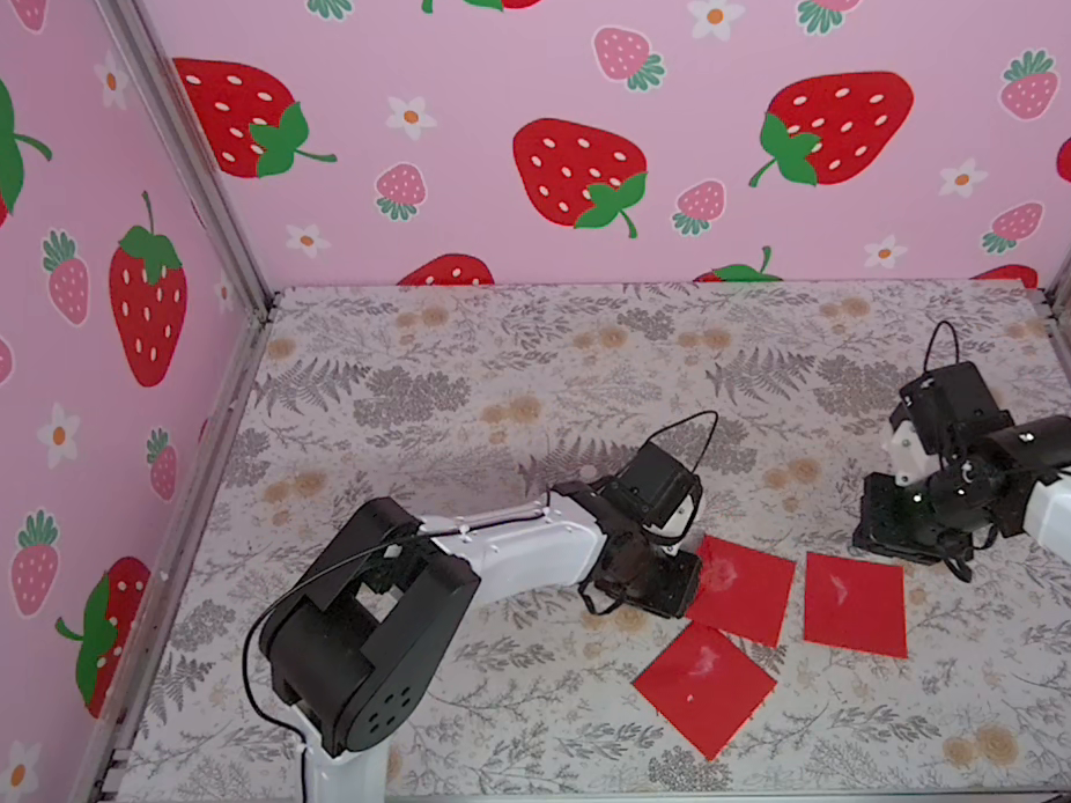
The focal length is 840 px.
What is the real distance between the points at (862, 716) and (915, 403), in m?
0.362
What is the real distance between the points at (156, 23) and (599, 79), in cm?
50.4
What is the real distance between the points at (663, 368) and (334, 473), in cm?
45.0
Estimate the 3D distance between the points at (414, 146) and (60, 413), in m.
0.506
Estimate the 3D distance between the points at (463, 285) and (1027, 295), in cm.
83.5
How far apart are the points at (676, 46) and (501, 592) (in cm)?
68.2
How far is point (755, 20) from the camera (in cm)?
96.2
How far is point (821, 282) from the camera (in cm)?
126.5
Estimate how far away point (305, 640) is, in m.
0.510
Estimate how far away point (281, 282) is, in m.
1.248
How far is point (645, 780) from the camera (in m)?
0.825
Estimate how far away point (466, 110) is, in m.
1.056
